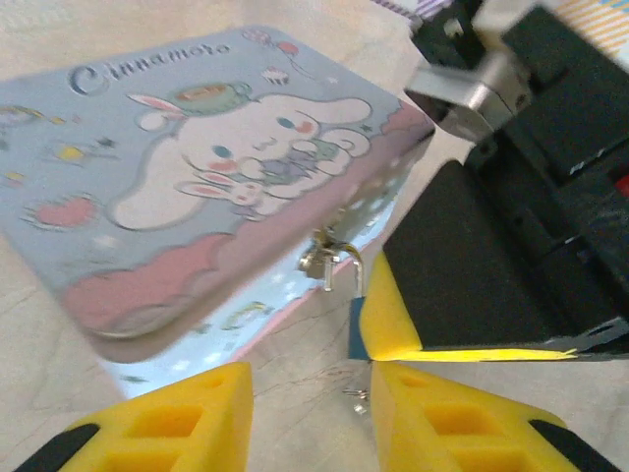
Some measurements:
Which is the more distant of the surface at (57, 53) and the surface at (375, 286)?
the surface at (57, 53)
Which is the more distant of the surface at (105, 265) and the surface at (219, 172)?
the surface at (219, 172)
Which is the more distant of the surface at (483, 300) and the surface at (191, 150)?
the surface at (191, 150)
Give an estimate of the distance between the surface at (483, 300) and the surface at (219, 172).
about 0.096 m
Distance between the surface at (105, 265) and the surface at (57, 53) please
about 0.296 m
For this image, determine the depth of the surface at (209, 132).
about 0.154 m
